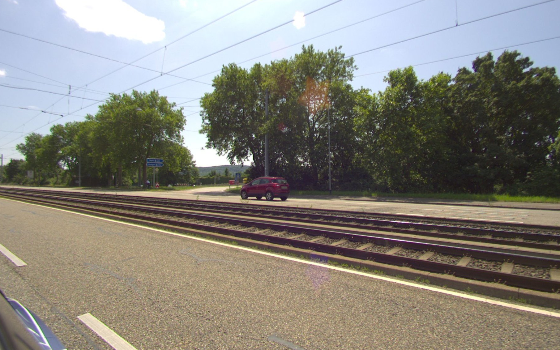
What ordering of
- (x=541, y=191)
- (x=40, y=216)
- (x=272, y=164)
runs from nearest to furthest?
(x=40, y=216) < (x=541, y=191) < (x=272, y=164)

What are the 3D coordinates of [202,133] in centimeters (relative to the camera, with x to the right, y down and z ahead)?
(-1159, -606, 4585)

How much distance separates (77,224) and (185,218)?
145 inches

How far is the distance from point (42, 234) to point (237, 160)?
119 ft

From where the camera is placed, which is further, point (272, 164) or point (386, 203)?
point (272, 164)

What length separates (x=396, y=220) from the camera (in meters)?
10.8

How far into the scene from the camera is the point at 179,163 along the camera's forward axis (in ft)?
198

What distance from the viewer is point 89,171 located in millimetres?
77389

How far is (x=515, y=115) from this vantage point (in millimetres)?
25206

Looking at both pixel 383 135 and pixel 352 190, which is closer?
pixel 383 135

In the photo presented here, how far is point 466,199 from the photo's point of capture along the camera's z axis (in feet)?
70.1

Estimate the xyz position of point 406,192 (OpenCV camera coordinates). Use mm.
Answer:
(10889, 1445, 26610)

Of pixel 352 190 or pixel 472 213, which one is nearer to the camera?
pixel 472 213

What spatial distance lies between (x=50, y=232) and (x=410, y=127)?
84.3ft

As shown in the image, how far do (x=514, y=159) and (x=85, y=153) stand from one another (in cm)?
8194

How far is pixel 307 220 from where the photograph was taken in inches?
467

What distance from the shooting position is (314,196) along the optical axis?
2940 centimetres

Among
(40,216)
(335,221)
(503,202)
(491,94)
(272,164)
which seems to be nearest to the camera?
(335,221)

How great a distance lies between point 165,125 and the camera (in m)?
50.2

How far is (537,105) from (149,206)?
29099 mm

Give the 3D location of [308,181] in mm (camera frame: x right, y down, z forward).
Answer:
(3619, 766, 38982)

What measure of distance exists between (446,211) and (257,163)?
28.5 metres

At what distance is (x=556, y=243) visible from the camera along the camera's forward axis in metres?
7.41
